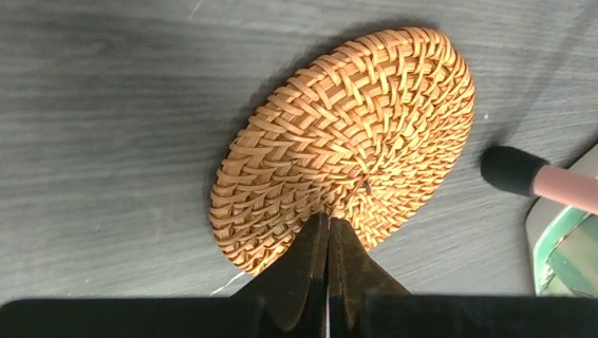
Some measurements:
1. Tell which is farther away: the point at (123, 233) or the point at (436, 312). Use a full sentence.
As for the point at (123, 233) and the point at (436, 312), the farther away is the point at (123, 233).
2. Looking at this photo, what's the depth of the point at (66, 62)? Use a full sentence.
From the lens, the point at (66, 62) is about 8.5 cm away.
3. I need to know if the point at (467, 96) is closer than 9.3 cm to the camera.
No
